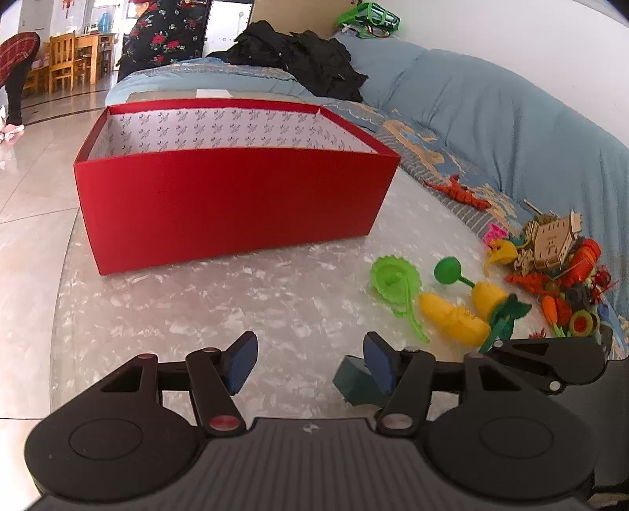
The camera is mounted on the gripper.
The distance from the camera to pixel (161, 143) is 0.319m.
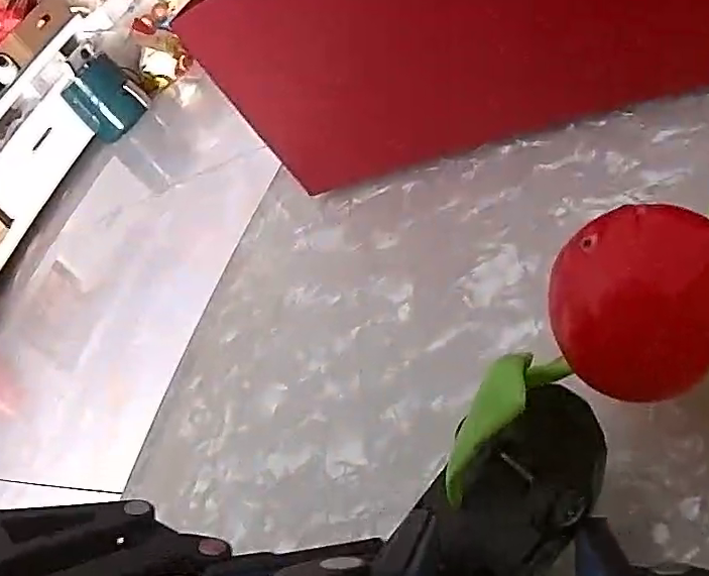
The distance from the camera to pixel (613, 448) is 0.181m.
